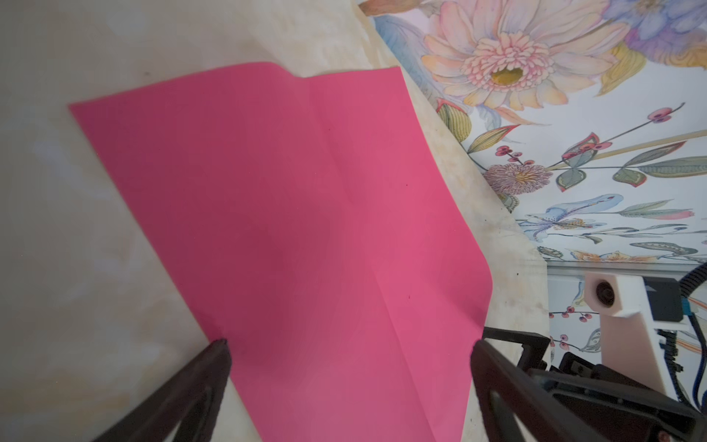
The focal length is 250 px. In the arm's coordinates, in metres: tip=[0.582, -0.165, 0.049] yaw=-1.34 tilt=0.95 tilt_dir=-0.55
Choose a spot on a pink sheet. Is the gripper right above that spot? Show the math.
Pink sheet: pixel (276, 175)
Where the gripper would land: (300, 335)
Error right in the image ≈ -0.015 m
Error up in the image ≈ 0.071 m
Image right, in the arm's axes = (cos(yaw), sin(yaw)) = (cos(-1.34), sin(-1.34)) = (0.229, -0.973)
Image up, in the arm's axes = (-sin(yaw), cos(yaw)) = (0.973, 0.229)
Move = error right × image right + error up × image up = -0.015 × (0.229, -0.973) + 0.071 × (0.973, 0.229) = (0.066, 0.031) m
Goal = tip + move = (0.582, -0.165) + (0.066, 0.031) = (0.648, -0.134) m
Length of the move = √(0.066² + 0.031²) = 0.073 m
Lined up (within 0.02 m)? 0.073 ≥ 0.02, so no
